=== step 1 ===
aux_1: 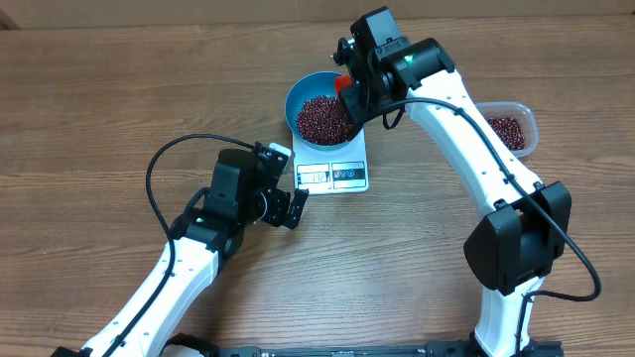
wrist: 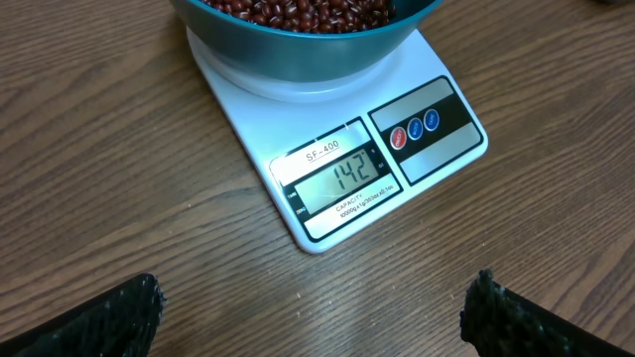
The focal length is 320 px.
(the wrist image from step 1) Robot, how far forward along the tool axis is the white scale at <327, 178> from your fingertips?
The white scale at <327, 178> is 10.8 centimeters ahead.
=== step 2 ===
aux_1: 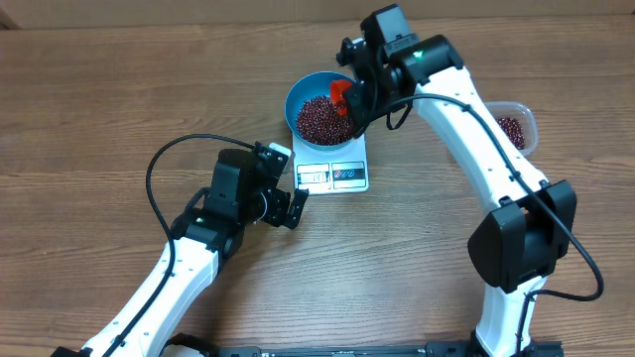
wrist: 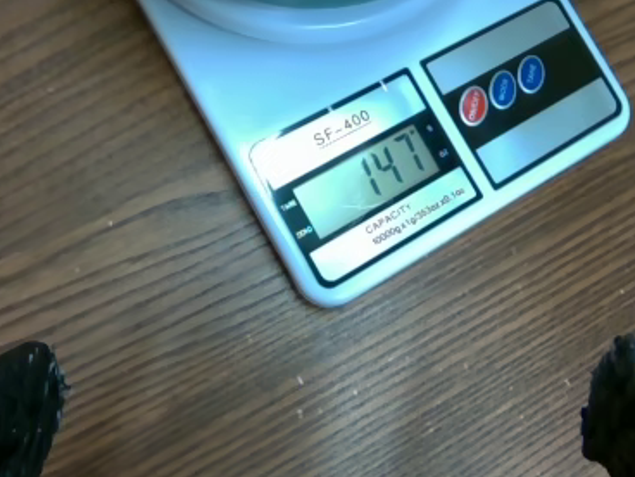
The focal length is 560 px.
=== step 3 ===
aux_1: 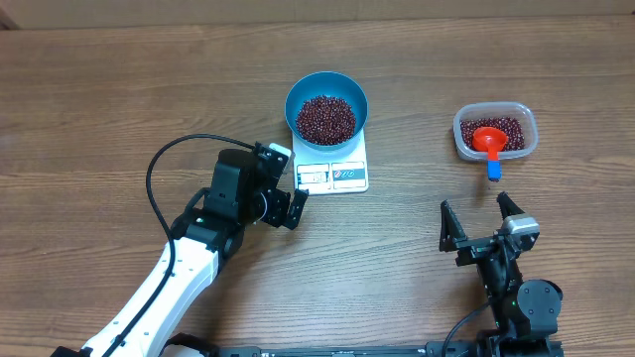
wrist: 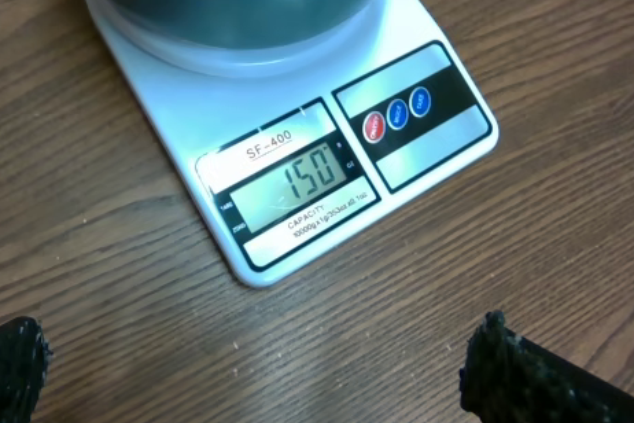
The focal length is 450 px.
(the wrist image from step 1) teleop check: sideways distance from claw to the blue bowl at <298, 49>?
0.8 centimeters to the left to line up with the blue bowl at <298, 49>.
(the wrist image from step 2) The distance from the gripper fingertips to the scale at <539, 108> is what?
I'd put it at 15.8 centimeters.
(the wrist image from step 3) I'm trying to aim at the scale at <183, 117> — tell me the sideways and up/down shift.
Slide 3.6 centimeters to the left and 1.2 centimeters up.
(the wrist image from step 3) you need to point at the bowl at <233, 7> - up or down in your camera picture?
It's up.
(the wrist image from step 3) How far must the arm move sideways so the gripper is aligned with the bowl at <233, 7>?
Around 0.9 centimeters to the left.
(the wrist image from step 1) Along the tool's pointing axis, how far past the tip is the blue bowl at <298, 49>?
About 7.5 centimeters, forward only.
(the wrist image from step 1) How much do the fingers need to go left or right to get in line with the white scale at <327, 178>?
My estimate is 0.6 centimeters to the right.
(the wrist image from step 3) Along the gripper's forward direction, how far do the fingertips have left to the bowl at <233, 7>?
I'd say 7.7 centimeters.
